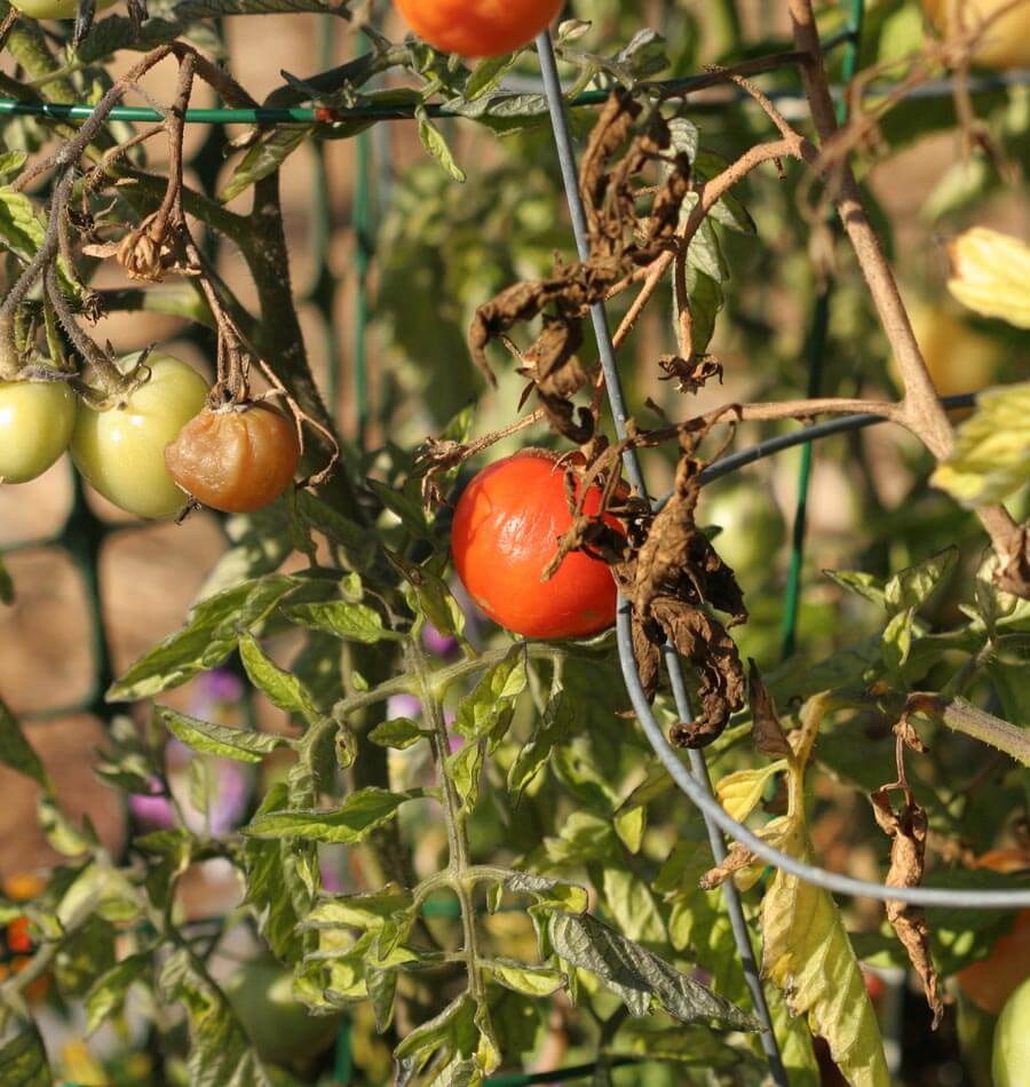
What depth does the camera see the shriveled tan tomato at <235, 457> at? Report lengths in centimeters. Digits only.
54.0
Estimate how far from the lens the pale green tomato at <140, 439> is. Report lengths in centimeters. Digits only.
55.2
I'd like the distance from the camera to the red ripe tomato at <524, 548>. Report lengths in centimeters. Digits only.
54.6
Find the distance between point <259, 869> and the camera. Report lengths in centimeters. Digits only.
59.1
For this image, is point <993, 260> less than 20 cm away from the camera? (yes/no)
No.
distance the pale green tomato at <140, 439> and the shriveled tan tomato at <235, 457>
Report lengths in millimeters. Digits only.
29
